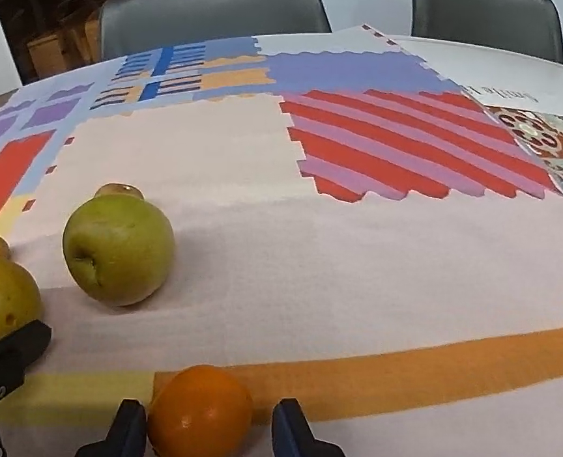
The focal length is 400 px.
Q1. Compute the depth of the small orange @ (x=199, y=426) in camera coordinates. Give it in mm. Number only.
A1. 100

Q2. depth from camera for the spot at (x=476, y=250)
Give it in mm. Number only.
A2. 193

Q3. From where this photo was taken, how far away is the spot at (x=480, y=159)? Give it in mm. Number only.
A3. 267

Q4. Guess how far the spot at (x=281, y=380) is from the lens. Give it in mm. Number only.
A4. 140

Q5. What's the z-distance of the spot at (x=105, y=153) from the camera? Give it in mm. Number only.
A5. 288

Q6. How far away does the spot at (x=520, y=286) sit from the point where this was shot? Give it in mm. Number only.
A6. 175

Q7. dist the spot at (x=207, y=270) to the small orange @ (x=199, y=426)? Give it in mm. Number only.
A7. 92

